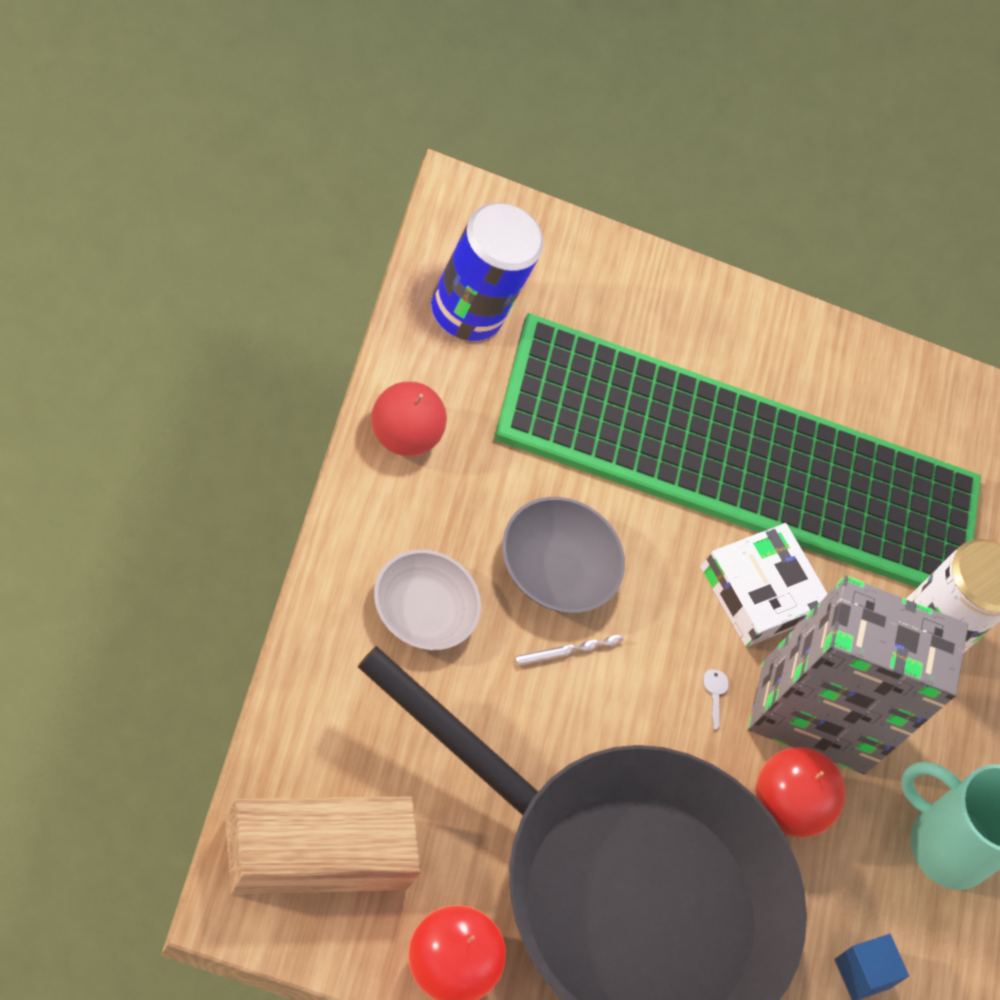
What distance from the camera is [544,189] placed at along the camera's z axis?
296.0 cm

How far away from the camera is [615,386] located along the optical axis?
6.635ft

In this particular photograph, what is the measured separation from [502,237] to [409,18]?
1.180 metres

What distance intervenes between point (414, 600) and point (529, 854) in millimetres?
228

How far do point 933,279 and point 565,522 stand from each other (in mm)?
1280

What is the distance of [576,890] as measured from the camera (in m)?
1.804

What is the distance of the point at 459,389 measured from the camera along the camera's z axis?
199.1 centimetres

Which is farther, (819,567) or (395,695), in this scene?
(819,567)

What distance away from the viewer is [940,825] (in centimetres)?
186.7

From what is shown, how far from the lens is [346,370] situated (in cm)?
275.0

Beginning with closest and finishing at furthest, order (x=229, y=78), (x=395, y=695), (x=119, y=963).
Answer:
(x=395, y=695)
(x=119, y=963)
(x=229, y=78)

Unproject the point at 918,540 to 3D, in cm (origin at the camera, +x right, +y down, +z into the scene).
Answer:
(36.3, 3.5, 203.6)

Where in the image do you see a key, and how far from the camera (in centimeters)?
(715, 690), 192.3 centimeters

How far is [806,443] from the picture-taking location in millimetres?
2050

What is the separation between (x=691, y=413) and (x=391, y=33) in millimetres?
1146

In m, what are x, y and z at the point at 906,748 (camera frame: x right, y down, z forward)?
(0.339, 0.207, 1.954)

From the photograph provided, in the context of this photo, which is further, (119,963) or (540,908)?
(119,963)

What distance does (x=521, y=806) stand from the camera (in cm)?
178.4
